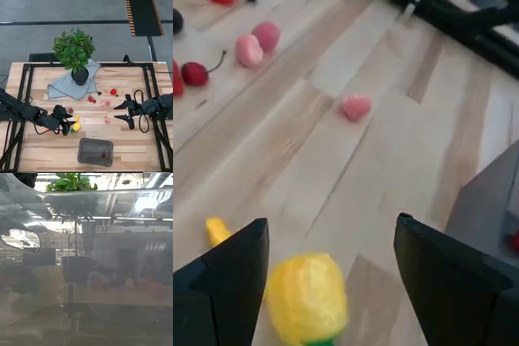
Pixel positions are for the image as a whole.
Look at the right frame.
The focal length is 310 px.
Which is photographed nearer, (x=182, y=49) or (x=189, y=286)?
(x=189, y=286)

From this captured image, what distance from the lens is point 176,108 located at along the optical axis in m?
0.248

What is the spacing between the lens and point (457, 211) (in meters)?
0.314

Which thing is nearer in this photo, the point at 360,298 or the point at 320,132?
the point at 360,298

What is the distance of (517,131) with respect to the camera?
0.473 metres

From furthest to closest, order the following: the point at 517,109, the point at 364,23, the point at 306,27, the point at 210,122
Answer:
1. the point at 517,109
2. the point at 364,23
3. the point at 306,27
4. the point at 210,122

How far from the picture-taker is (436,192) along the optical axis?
332 mm

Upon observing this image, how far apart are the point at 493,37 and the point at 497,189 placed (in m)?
0.413

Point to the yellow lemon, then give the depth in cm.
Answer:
[306, 296], 17.1 cm

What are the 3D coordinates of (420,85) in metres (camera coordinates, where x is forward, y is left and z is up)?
(0.430, -0.096, 0.115)

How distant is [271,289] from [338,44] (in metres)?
0.323

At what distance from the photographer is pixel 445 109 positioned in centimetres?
42.5

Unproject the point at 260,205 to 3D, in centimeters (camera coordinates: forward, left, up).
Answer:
(23.7, 6.7, -2.5)

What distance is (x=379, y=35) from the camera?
1.504ft

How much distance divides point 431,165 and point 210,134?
231 mm

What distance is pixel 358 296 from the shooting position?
234 millimetres

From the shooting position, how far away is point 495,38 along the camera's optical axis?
0.572 metres

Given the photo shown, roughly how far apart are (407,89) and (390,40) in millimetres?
100
